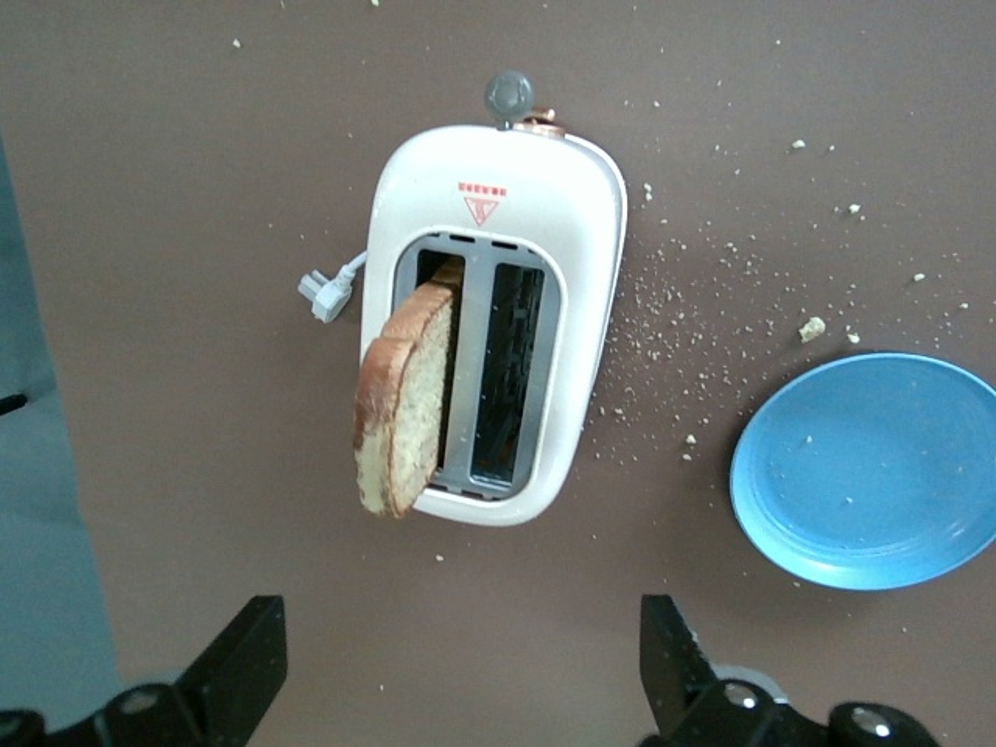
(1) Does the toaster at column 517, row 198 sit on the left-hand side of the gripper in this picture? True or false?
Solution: False
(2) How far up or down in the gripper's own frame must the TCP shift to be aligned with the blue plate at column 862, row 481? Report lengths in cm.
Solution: 4.2 down
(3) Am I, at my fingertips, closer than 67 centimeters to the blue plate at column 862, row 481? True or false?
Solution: True
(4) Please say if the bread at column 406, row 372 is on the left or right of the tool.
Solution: left
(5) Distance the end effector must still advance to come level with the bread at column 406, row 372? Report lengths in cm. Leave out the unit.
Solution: 10.5
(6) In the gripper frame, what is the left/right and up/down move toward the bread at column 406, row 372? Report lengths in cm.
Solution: 3.2 left; 5.7 up
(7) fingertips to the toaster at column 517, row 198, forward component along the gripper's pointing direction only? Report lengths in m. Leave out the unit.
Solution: 0.135
